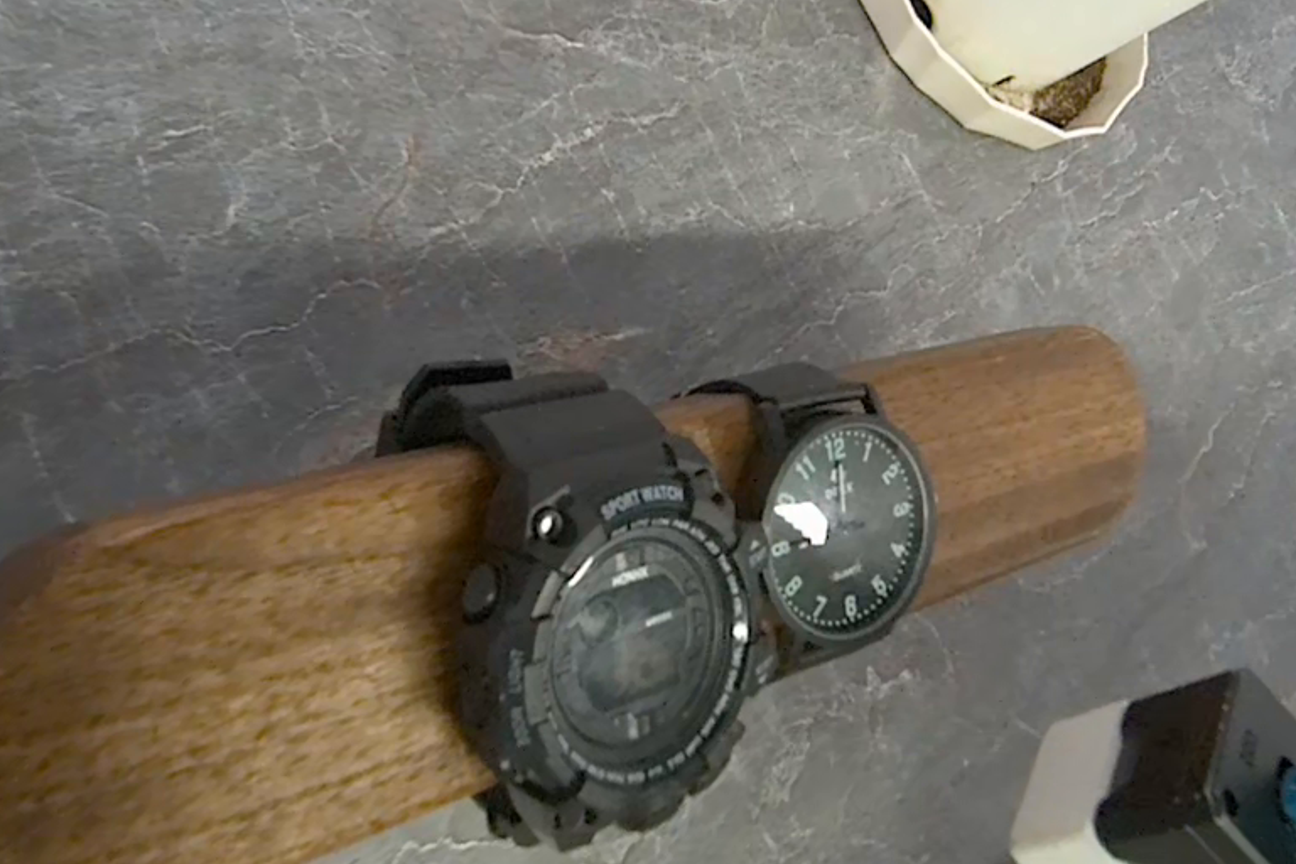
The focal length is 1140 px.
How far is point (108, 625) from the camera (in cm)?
14.2
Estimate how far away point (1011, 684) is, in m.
0.357
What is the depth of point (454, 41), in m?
0.297
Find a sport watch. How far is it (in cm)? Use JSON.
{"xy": [604, 675], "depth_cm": 16.9}
